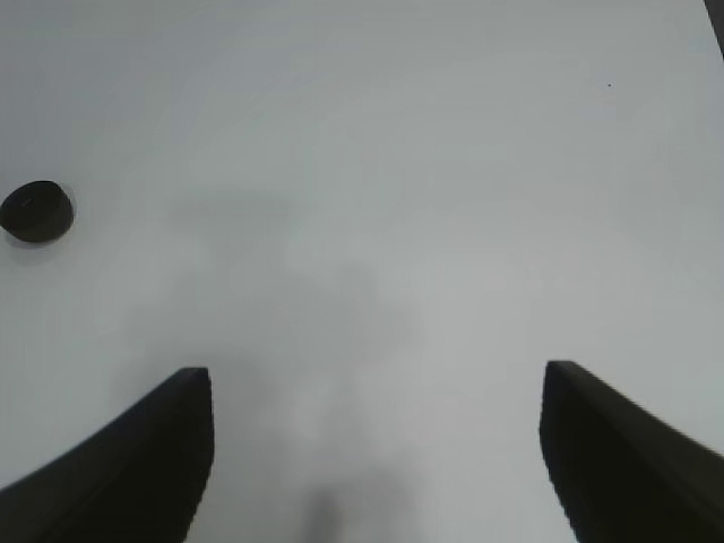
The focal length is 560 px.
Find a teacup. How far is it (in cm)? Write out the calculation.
Location: (36, 213)
Edges: (37, 181), (37, 243)
Size in pixels = 243 − 181 = 62 px
Real size ≈ 4.3 cm
Distance = focal length × real size ÷ size in pixels = 560 × 4.3 ÷ 62 = 38.8 cm
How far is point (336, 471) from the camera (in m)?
0.323
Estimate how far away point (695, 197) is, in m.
0.411
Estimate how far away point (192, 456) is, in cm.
8.2
